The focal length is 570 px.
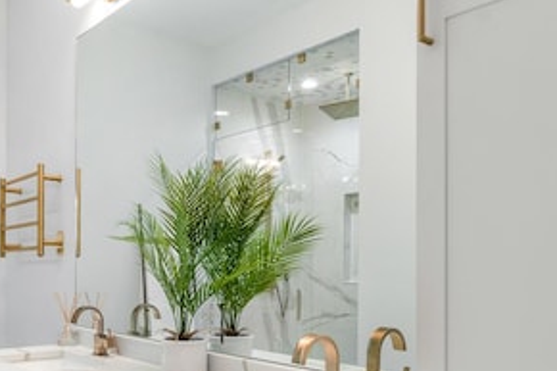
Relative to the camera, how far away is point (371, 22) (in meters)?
1.45

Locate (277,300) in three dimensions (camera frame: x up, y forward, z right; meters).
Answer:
(-0.32, 1.59, -0.01)

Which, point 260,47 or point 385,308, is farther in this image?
point 260,47

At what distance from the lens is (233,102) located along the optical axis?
1794 mm

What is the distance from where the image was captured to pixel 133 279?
6.97ft

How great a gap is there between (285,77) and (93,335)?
129 cm

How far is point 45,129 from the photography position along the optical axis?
2.62m

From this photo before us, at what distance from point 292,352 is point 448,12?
877 millimetres

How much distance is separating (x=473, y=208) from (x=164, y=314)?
1316mm

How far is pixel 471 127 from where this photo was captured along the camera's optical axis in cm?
97

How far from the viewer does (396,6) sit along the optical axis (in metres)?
1.40

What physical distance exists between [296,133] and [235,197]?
0.86 ft

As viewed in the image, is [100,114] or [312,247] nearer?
[312,247]

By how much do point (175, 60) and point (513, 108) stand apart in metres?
1.32

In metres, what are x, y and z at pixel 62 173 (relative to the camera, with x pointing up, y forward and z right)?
(0.06, 2.47, -0.96)

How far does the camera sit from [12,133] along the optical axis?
288 cm

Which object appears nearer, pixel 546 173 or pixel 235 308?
pixel 546 173

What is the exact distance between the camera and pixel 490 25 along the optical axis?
0.98 meters

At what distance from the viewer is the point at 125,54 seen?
7.28ft

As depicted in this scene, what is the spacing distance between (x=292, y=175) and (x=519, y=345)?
83 centimetres

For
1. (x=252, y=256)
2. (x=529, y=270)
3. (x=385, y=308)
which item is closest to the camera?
(x=529, y=270)

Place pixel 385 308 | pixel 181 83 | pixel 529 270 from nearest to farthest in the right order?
pixel 529 270 < pixel 385 308 < pixel 181 83

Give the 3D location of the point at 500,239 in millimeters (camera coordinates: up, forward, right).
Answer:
(-85, 916, 314)
